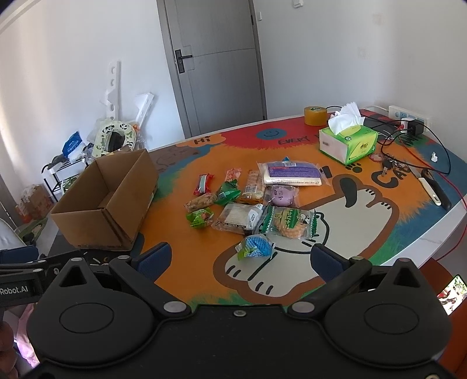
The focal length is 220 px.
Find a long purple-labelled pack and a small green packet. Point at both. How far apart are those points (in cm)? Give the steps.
Long purple-labelled pack: at (292, 173), depth ≈ 39.3 cm
Small green packet: at (200, 217), depth ≈ 33.9 cm
Offset in the image plane ≈ 17.4 cm
Depth offset = 39.3 - 33.9 = 5.4 cm
Total distance = √(offset in the image plane² + depth offset²) = √(17.4² + 5.4²) = 18.2 cm
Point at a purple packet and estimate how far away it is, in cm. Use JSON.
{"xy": [281, 196], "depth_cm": 36.2}
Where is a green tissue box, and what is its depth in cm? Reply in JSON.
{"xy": [348, 144], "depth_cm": 41.8}
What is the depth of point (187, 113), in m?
1.930
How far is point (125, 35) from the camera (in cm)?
133.9
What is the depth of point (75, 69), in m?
1.325
